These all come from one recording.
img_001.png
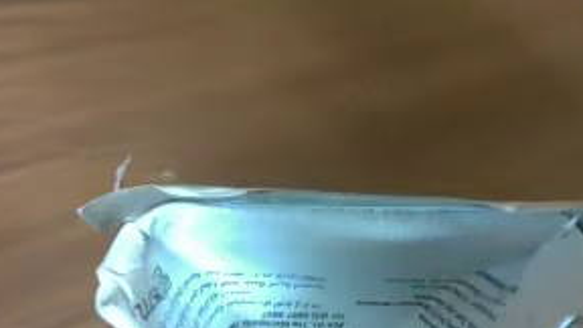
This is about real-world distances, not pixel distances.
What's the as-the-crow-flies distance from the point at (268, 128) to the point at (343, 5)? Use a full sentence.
The real-world distance between the point at (268, 128) and the point at (343, 5) is approximately 5.7 centimeters.
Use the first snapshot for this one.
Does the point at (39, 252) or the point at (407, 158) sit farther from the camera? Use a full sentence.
Of the point at (39, 252) and the point at (407, 158), the one sitting further away is the point at (407, 158).
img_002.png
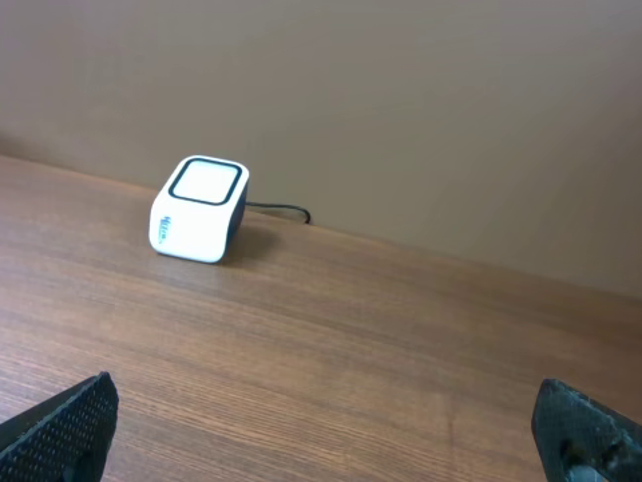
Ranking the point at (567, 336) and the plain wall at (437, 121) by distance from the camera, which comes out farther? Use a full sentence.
Depth comparison of the point at (567, 336) and the plain wall at (437, 121): the farther is the plain wall at (437, 121).
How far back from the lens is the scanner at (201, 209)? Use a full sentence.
The range from the camera to the scanner at (201, 209) is 48.3 centimeters.
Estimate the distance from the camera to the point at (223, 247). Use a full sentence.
From where the picture was taken, the point at (223, 247) is about 48.8 centimeters away.
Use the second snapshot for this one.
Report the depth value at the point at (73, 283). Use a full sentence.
Measured from the camera, the point at (73, 283) is 42.4 centimeters away.
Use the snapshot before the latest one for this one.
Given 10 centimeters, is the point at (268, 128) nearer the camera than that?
Nope
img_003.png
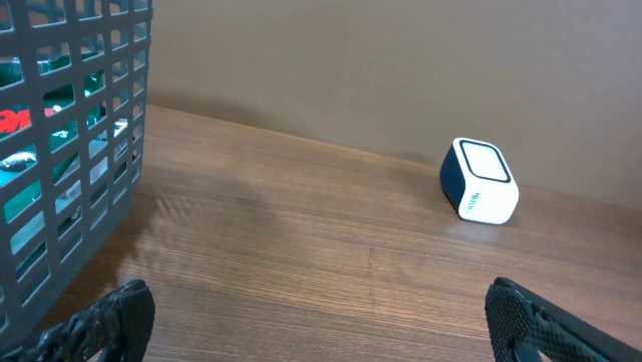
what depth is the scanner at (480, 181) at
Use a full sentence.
Relative to the camera, the scanner at (480, 181) sits at a depth of 47.5 centimeters.
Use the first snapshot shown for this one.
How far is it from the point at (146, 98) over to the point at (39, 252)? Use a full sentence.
A string stretched from the point at (146, 98) to the point at (39, 252) would measure 5.2 centimeters.
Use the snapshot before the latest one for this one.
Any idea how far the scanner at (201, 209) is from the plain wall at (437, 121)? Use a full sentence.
From the scanner at (201, 209) to the plain wall at (437, 121) it is 31.5 centimeters.
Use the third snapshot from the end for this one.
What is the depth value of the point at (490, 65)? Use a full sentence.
The distance between the lens and the point at (490, 65) is 28.0 centimeters.
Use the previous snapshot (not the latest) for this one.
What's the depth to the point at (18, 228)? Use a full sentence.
The camera sees the point at (18, 228) at a depth of 50.2 centimeters.
